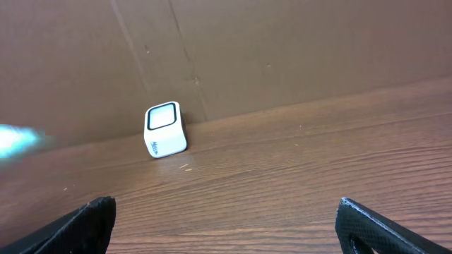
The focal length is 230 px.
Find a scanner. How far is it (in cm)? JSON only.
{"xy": [164, 130], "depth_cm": 51.8}
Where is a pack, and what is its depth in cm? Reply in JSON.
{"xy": [15, 140], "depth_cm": 80.1}
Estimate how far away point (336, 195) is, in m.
0.315
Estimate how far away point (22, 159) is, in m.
0.782
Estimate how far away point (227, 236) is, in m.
0.301
